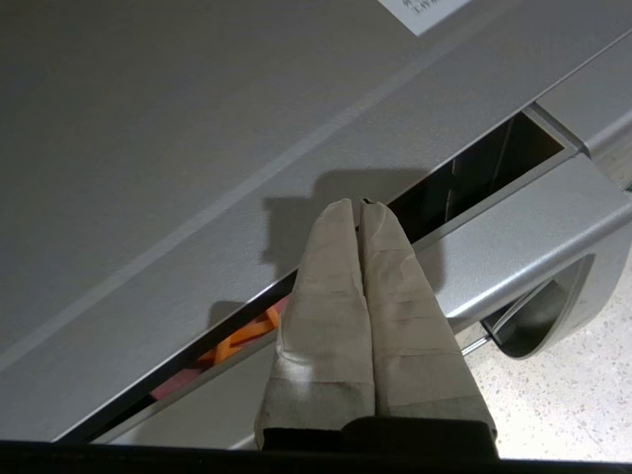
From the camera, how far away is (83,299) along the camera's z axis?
160 mm

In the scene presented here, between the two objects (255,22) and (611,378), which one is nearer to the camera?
(255,22)

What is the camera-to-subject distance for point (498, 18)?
16.0cm

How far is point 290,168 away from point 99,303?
87 millimetres

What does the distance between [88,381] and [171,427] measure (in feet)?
0.120

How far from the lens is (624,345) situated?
0.351 meters

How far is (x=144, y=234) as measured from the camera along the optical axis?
163 millimetres

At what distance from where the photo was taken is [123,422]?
0.475 ft

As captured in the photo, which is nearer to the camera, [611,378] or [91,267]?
[91,267]

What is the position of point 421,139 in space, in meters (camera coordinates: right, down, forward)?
(0.036, -0.034, 0.147)

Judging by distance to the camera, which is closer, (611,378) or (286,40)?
(286,40)

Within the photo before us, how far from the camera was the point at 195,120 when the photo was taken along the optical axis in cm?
17.8

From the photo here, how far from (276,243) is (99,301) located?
0.072m

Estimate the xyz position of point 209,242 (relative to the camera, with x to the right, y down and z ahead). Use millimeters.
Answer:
(-39, 2, 153)

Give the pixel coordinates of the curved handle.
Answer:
[549,263]

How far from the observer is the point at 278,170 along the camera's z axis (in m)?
0.157

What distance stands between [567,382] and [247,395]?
0.331 m

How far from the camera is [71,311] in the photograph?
15.9 centimetres
